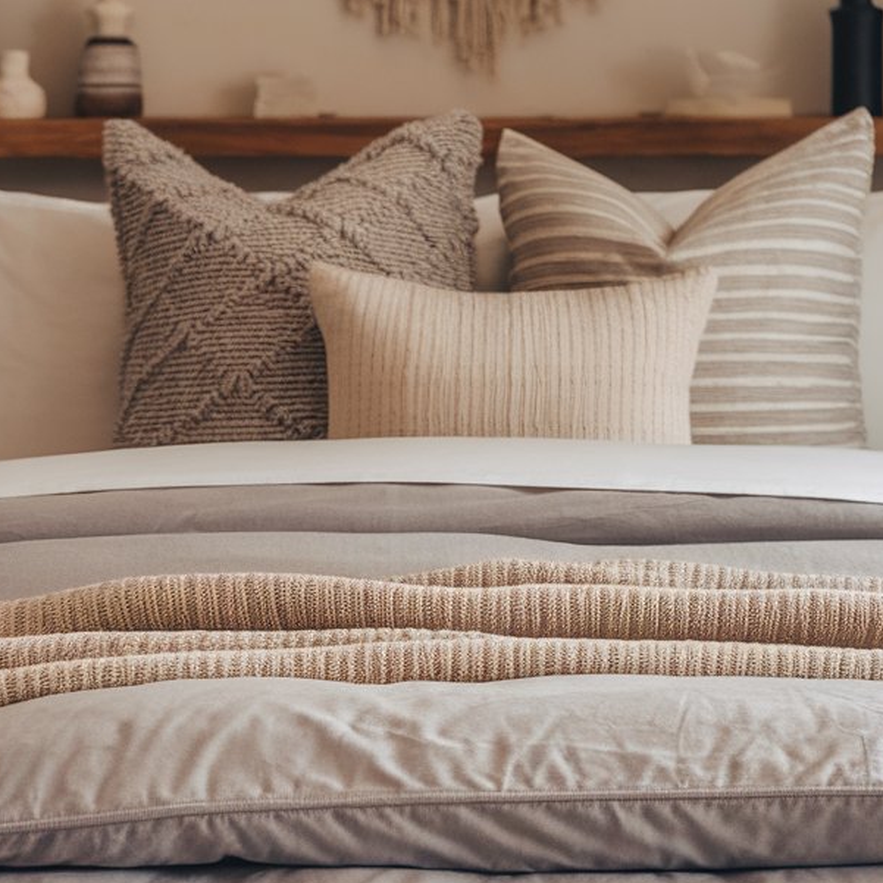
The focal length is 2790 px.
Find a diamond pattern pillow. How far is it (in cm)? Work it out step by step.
Pixel: (257, 275)
Endpoints: (122, 362), (479, 140)
Size in pixels = √((479 − 122)² + (362 − 140)²) = 420 px
Actual size ≈ 49.5 cm
Depth = focal length × actual size ÷ size in pixels = 2790 × 49.5 ÷ 420 = 328.8 cm
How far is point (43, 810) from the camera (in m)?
2.111
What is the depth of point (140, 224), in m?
3.310
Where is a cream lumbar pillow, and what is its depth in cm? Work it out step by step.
Pixel: (510, 359)
Endpoints: (326, 353), (694, 362)
Size in pixels = √((694 − 326)² + (362 − 353)²) = 368 px
Actual size ≈ 41.2 cm
Depth = focal length × actual size ÷ size in pixels = 2790 × 41.2 ÷ 368 = 312.4 cm
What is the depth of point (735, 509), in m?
2.804
